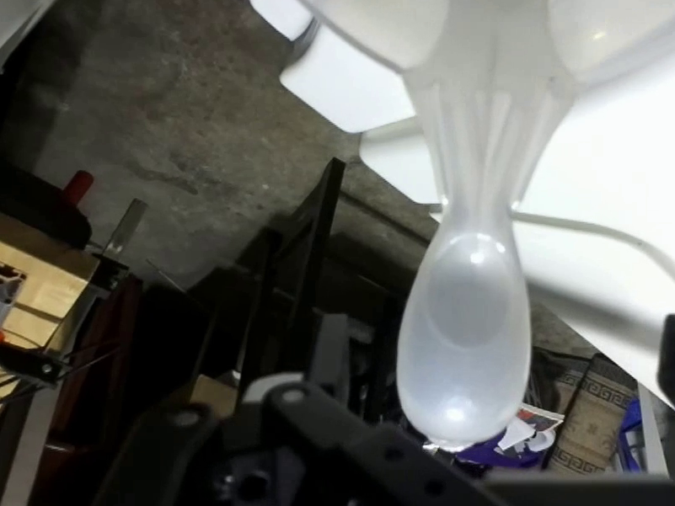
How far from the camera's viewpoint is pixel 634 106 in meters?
0.20

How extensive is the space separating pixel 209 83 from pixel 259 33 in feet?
0.59

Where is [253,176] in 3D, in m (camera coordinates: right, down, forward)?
(-0.201, -0.186, 1.525)

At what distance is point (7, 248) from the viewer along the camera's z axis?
598 mm

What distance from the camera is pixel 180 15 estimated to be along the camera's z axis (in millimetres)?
1236

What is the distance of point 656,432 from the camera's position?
5.542ft

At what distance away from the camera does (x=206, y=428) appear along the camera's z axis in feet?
0.35

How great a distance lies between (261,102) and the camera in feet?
4.43

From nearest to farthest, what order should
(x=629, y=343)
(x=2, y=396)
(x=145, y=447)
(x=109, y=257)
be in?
(x=145, y=447)
(x=629, y=343)
(x=109, y=257)
(x=2, y=396)

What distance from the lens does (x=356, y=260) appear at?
5.515ft

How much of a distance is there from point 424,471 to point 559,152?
0.18 metres

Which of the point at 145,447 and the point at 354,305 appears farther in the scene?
the point at 354,305

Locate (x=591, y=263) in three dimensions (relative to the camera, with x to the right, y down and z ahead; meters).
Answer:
(0.131, 0.006, 0.309)

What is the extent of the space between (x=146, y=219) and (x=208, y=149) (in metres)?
0.36

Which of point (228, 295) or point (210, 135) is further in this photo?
point (228, 295)

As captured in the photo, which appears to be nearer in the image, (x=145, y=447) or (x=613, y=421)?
(x=145, y=447)

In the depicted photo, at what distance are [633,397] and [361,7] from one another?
1.87 metres

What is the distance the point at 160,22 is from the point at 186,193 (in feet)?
1.55

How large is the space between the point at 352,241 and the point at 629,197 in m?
1.38

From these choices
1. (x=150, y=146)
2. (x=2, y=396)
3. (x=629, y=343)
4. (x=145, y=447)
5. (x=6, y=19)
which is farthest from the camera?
(x=150, y=146)

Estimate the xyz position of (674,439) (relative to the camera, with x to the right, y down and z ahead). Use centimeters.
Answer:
(96.0, 53.2, 167.6)

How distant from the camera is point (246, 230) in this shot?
1.69 meters

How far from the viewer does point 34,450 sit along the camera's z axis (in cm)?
159.1
